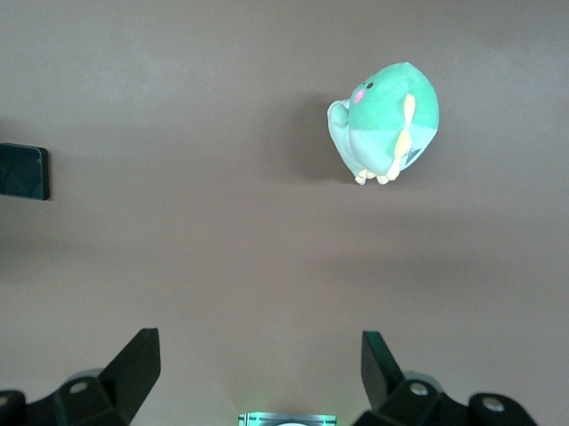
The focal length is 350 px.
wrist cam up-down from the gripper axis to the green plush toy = 0.129 m up
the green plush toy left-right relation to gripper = right
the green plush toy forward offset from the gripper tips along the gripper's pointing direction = 0.231 m
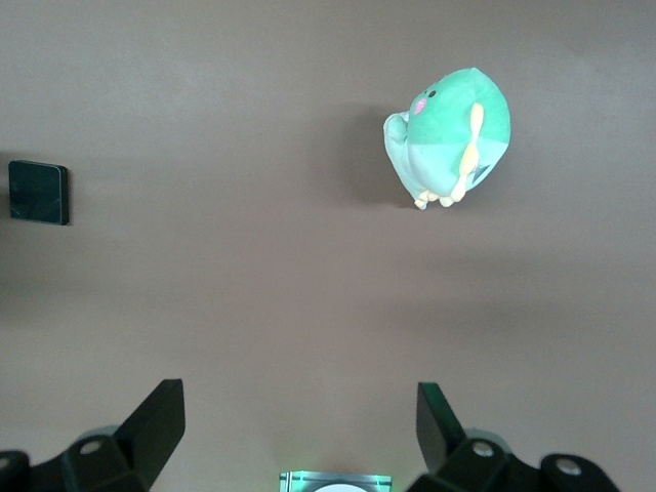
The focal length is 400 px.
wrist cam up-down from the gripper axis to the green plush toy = 0.134 m up
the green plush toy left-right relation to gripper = right
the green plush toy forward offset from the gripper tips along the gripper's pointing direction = 0.240 m
